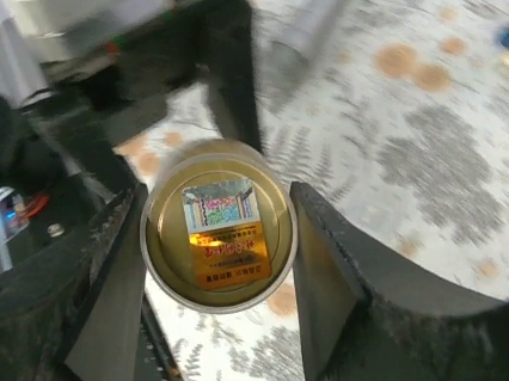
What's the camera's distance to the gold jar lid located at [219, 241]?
13 cm
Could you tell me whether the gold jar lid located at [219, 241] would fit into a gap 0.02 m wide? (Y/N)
N
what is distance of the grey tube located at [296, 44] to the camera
52 cm
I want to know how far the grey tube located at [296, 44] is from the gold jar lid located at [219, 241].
41 cm
